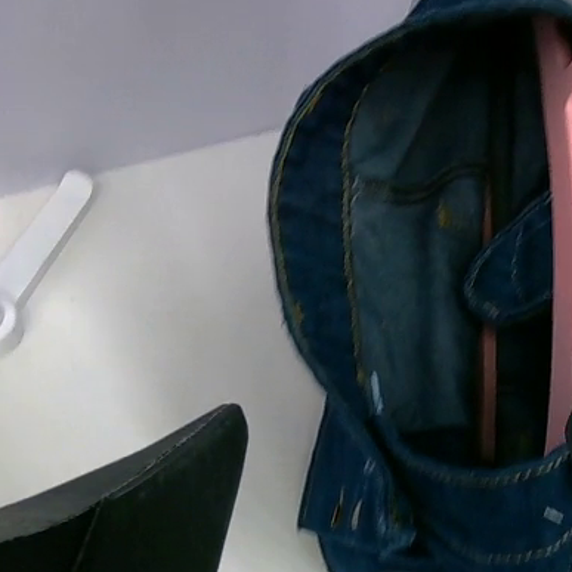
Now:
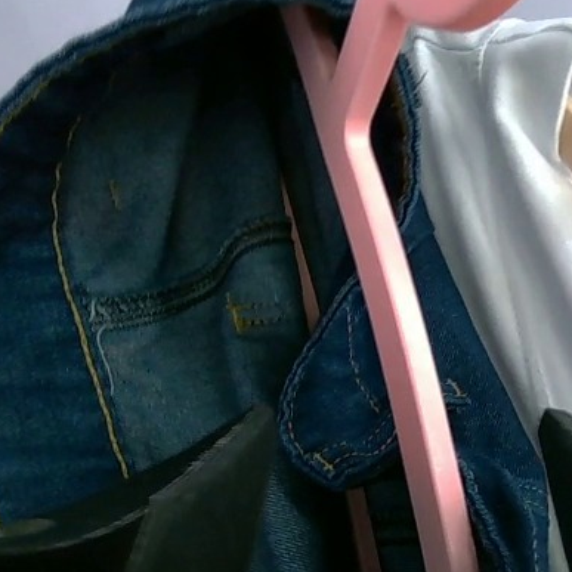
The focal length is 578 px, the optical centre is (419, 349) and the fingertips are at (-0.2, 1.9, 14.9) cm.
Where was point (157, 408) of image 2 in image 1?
[375, 258]
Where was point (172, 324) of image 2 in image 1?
[393, 211]
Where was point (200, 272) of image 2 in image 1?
[418, 184]
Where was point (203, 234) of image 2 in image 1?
[426, 160]
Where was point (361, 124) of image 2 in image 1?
out of view
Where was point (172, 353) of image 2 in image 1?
[390, 229]
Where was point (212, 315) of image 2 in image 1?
[419, 215]
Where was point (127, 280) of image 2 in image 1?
[378, 171]
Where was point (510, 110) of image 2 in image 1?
out of view
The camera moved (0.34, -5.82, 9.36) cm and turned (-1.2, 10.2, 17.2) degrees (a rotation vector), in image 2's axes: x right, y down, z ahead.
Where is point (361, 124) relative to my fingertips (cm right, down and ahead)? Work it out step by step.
Match in image 1: out of view, so can't triangulate
Depth by eye ≈ 13.8 cm
Right of the camera = (x - centre x) · depth / focal length = (361 - 419) · 13.8 / 578 = -1.4 cm
Down from the camera = (y - centre y) · depth / focal length = (124 - 349) · 13.8 / 578 = -5.4 cm
From the fingertips = (right, down, depth) - fingertips = (-1.4, -5.4, 13.8) - (-0.2, 1.9, 14.9) = (-1.2, -7.3, -1.1) cm
Would the fingertips close on that exact spot? no
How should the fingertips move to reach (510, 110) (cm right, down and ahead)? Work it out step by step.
Match in image 1: out of view, so can't triangulate
Depth by eye ≈ 19.0 cm
Right of the camera = (x - centre x) · depth / focal length = (510 - 419) · 19.0 / 578 = 3.0 cm
Down from the camera = (y - centre y) · depth / focal length = (110 - 349) · 19.0 / 578 = -7.9 cm
From the fingertips = (right, down, depth) - fingertips = (3.0, -7.9, 19.0) - (-0.2, 1.9, 14.9) = (3.2, -9.8, 4.1) cm
Would the fingertips close on that exact spot? no
